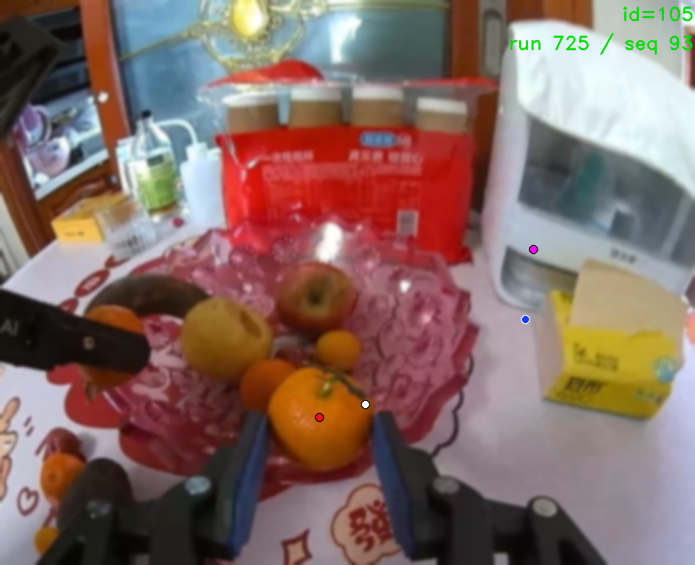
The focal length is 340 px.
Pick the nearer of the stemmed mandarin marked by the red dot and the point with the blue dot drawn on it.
the stemmed mandarin marked by the red dot
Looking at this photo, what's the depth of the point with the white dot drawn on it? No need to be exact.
11 centimeters
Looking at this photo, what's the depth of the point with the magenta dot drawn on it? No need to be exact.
28 centimeters
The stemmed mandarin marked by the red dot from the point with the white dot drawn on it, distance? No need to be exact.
2 centimeters
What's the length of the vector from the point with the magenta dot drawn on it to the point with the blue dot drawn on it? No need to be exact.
8 centimeters
